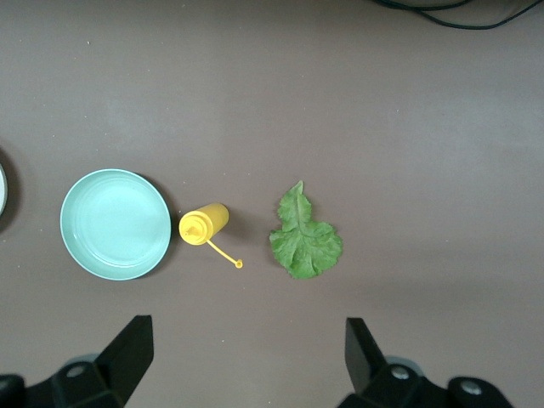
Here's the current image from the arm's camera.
**Rotate this picture by 180°. Which side is the green lettuce leaf at <304, 239> on relative to the yellow squeeze bottle at <205, 225>, left or right?**
left

**Which direction, left or right, in the image should the green lettuce leaf at <304, 239> be carried to place it onto the yellow squeeze bottle at <205, 225>?**
left

